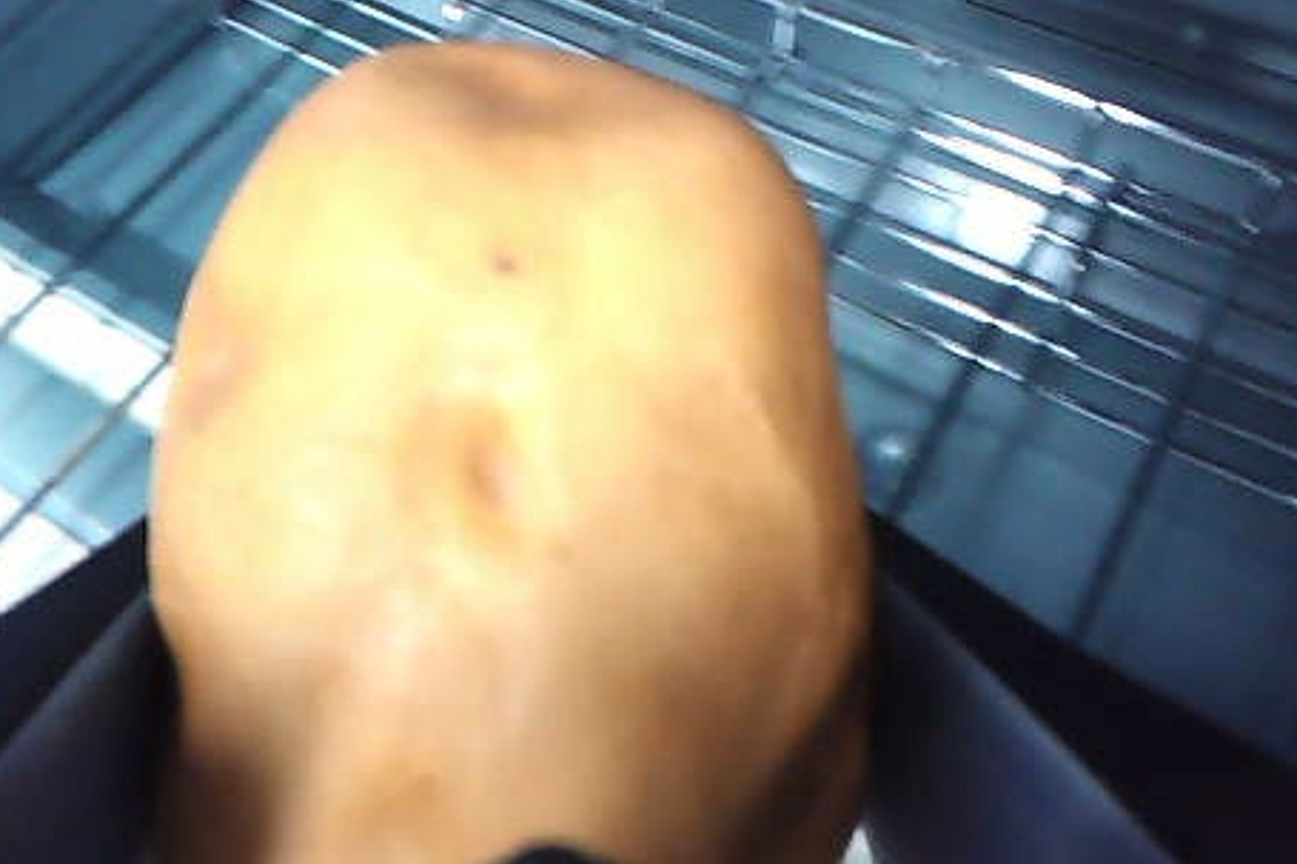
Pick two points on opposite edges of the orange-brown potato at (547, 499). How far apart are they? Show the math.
True span: about 5.2 cm
Edges: (155, 499), (859, 499)
Apparent span = 859 - 155 = 704 px
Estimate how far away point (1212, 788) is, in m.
0.076
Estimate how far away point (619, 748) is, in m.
0.080
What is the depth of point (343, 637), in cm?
8.2
